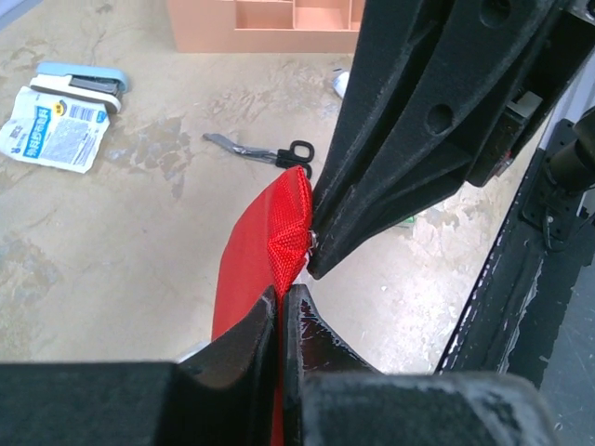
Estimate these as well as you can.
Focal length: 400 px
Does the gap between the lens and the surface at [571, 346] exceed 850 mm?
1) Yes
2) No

2)

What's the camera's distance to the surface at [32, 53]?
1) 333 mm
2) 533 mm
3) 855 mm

2)

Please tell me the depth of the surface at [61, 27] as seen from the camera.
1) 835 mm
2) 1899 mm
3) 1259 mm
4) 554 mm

4)

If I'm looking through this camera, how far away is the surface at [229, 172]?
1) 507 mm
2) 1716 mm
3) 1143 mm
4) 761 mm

1)

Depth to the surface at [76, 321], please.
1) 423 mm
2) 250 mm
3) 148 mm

1)

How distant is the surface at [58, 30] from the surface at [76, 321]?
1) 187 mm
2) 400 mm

2)

